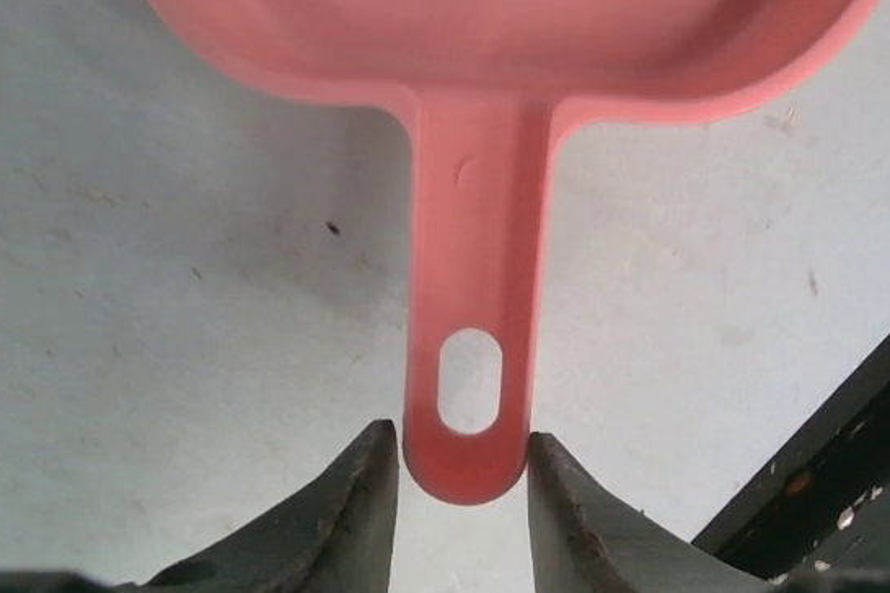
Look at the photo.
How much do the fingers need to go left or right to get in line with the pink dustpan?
Right by 0.9 cm.
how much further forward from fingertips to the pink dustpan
4.6 cm.
